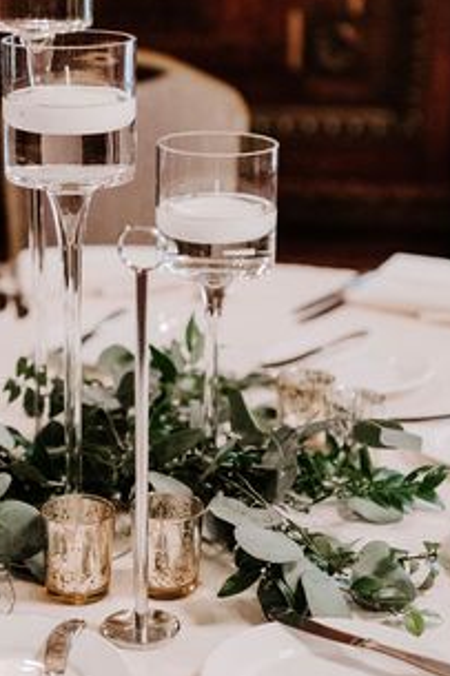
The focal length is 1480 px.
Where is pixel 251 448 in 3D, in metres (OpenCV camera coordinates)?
(0.02, 0.10, 1.36)

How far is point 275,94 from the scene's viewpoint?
362 cm

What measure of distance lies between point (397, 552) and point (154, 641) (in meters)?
0.22

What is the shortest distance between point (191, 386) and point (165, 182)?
34 cm

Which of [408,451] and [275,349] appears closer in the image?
[408,451]

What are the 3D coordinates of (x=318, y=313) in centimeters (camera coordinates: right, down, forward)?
(13, -3, 200)

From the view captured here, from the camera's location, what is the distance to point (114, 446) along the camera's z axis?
1.37 meters

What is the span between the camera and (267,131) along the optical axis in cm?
362

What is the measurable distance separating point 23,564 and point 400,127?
256cm

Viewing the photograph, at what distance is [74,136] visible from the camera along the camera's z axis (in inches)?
48.8

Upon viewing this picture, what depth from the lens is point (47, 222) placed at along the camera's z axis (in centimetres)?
276

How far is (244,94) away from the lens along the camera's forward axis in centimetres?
364

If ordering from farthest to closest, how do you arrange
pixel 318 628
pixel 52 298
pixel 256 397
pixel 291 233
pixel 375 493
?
pixel 291 233 → pixel 52 298 → pixel 256 397 → pixel 375 493 → pixel 318 628

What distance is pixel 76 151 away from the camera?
1.25 m

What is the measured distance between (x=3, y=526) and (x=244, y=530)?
0.21 meters

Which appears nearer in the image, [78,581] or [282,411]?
[78,581]

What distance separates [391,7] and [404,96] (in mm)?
215

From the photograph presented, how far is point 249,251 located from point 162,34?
2.46m

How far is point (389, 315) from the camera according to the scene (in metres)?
2.01

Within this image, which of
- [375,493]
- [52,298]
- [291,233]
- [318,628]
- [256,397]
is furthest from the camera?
[291,233]

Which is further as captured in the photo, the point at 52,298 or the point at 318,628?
the point at 52,298

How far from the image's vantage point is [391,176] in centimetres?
369

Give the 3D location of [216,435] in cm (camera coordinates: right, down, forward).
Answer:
(-1, 9, 140)
